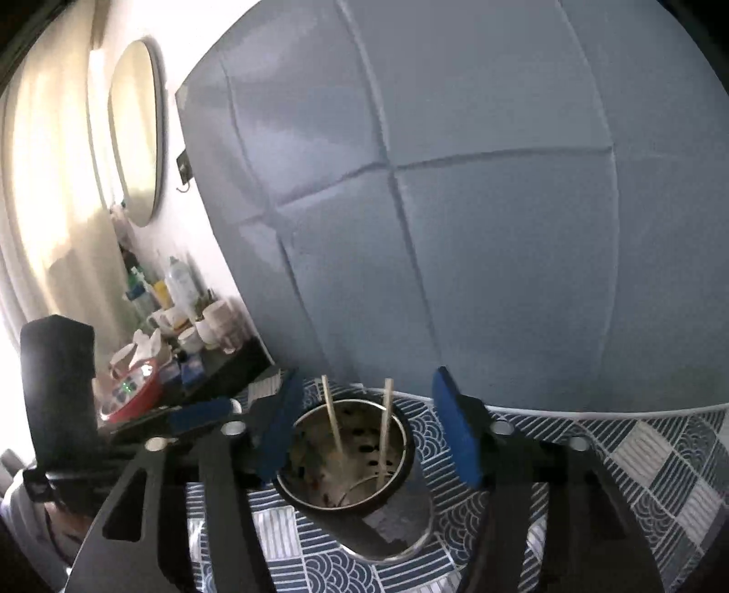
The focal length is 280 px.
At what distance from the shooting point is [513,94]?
15.5 cm

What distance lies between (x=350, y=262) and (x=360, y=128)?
0.157m

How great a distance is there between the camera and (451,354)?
0.330 metres

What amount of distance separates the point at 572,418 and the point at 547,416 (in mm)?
38

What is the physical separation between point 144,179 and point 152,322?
1.484 feet

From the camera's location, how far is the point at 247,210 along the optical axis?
389 millimetres

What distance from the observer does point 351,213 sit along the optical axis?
0.979 feet

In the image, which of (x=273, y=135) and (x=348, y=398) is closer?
(x=348, y=398)

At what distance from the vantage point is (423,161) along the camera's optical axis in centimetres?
22.8

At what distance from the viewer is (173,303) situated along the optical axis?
66.1cm

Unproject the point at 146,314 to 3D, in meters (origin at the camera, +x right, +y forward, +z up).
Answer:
(-0.709, 0.722, -0.036)

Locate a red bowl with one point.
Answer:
(132, 392)

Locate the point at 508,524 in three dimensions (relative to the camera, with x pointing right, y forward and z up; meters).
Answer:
(0.032, 0.041, -0.048)

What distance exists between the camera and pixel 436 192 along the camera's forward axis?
0.782ft

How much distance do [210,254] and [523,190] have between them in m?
0.562

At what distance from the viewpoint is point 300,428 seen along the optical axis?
21.5 cm

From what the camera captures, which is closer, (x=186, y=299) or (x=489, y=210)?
(x=489, y=210)

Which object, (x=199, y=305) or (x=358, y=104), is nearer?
(x=358, y=104)
